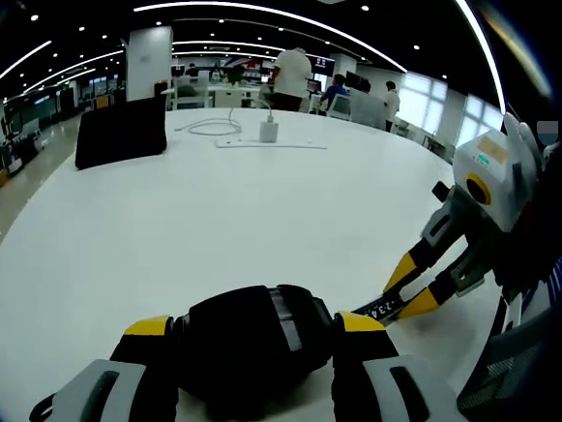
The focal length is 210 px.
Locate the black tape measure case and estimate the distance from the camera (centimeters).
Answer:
(256, 344), 6.7 centimeters

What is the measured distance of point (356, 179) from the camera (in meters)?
0.40

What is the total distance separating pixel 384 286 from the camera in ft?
0.62

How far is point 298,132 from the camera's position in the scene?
0.62 m

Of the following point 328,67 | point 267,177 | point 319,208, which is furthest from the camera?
point 328,67

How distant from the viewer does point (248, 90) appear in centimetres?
269.4

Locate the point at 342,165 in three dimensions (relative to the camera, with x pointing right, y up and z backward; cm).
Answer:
(14.3, 10.5, -44.8)

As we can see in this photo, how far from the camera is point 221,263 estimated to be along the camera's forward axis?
7.26 inches

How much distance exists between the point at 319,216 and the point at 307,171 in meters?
0.13

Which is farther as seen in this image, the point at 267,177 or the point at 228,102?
the point at 228,102

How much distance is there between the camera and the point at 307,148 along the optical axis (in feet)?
1.64

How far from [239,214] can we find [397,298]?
204mm

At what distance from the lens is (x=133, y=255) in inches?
6.53

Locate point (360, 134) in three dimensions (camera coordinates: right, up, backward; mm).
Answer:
(367, 350, -844)

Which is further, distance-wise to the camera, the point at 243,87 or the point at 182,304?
the point at 243,87

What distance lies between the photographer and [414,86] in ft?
13.53

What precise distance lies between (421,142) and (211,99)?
505.4cm

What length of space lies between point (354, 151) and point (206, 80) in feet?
9.08
